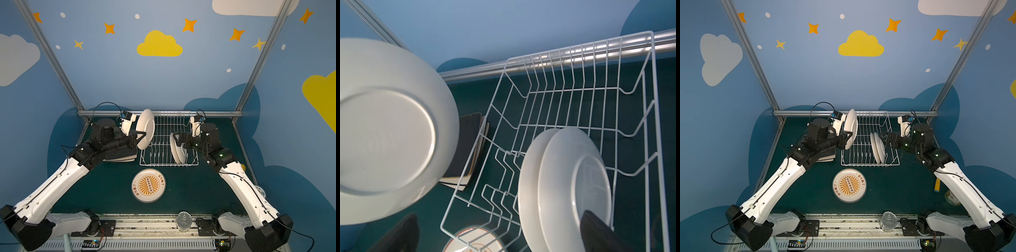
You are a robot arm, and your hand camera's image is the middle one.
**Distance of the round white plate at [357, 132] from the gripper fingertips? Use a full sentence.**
From the end effector fingertips to the round white plate at [357, 132] it is 170 mm.

